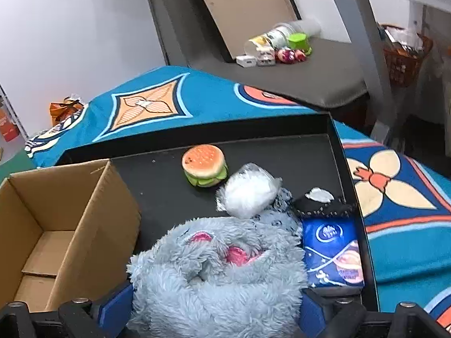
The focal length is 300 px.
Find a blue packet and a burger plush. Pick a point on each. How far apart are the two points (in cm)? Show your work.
Blue packet: pixel (329, 240), depth ≈ 24.9 cm
Burger plush: pixel (203, 161), depth ≈ 33.9 cm
Gap in the image plane ≈ 14.1 cm
Depth gap = 33.9 - 24.9 = 9.0 cm
Straight-line distance = sqrt(gap in the image plane^2 + depth gap^2) = sqrt(14.1^2 + 9.0^2) = 16.7 cm
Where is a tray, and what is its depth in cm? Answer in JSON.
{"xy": [300, 149], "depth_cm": 36.3}
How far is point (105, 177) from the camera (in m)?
0.270
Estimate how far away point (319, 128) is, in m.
0.366
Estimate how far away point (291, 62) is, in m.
0.652
